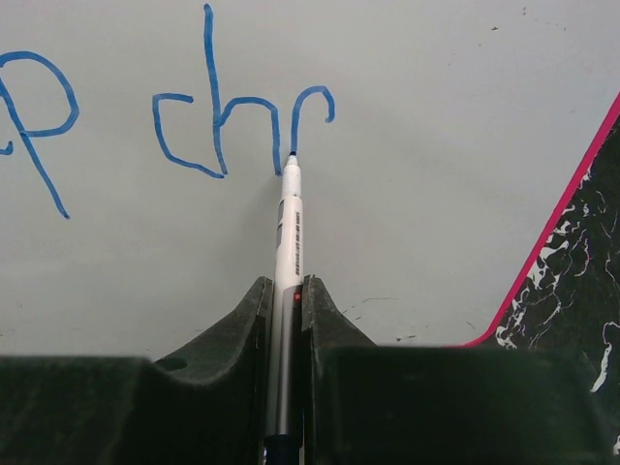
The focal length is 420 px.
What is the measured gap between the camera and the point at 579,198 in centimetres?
40.5

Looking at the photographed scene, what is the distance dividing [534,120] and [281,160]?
121 mm

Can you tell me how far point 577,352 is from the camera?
0.371 meters

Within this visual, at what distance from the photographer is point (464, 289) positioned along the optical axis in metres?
0.282

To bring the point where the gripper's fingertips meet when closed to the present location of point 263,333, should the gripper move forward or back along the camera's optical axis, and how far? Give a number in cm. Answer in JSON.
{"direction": "back", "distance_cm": 4.5}

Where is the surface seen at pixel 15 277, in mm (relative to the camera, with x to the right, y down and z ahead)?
(-162, 25, 228)

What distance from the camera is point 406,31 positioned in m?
0.163

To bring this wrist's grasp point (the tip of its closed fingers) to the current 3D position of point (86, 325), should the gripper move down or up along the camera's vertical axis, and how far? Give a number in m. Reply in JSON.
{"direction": "down", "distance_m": 0.039}

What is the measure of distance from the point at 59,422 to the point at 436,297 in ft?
0.909

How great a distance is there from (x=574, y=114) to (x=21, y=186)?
0.260 meters

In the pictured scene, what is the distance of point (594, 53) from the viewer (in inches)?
7.01

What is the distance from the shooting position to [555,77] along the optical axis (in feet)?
0.602

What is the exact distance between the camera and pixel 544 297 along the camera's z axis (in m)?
0.379

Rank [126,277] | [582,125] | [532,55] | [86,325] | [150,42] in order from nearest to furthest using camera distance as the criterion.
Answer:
[150,42], [532,55], [582,125], [126,277], [86,325]

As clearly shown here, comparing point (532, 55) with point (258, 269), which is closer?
point (532, 55)

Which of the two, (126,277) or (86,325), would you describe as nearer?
(126,277)

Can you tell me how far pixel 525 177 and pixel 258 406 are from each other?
19.0 cm

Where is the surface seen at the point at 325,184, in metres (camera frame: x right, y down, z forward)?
(0.007, -0.024, 0.209)

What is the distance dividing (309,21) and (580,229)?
36.2cm

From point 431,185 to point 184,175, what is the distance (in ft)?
0.404

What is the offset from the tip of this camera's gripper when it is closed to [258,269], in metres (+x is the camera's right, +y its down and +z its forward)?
(-0.023, 0.003, 0.096)

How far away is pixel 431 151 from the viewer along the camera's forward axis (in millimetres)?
202

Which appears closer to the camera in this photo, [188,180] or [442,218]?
[188,180]

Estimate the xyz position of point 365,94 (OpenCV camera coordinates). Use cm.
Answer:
(2.4, -5.9, 17.9)

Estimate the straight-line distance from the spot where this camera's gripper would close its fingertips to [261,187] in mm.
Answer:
72

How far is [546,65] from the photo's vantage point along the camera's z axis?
0.179 meters

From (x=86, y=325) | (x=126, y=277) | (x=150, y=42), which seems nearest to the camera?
(x=150, y=42)
